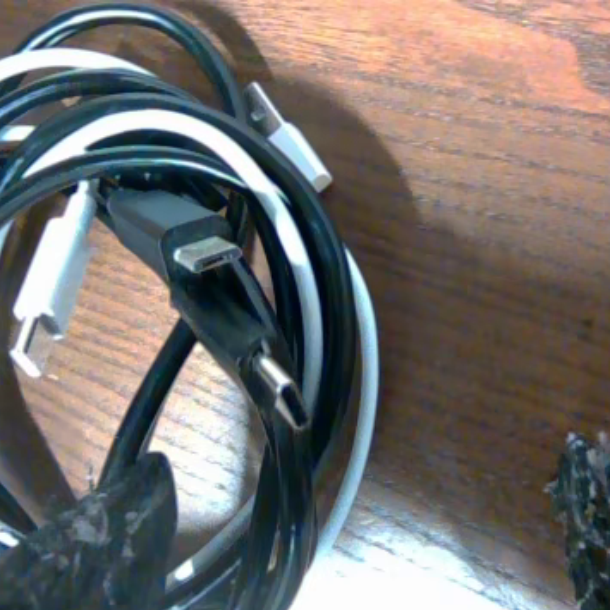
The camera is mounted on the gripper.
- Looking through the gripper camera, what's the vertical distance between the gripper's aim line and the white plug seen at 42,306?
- 1.0 inches up.
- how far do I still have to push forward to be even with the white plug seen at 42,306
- About 1.1 inches.
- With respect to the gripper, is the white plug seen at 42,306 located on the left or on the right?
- Left.
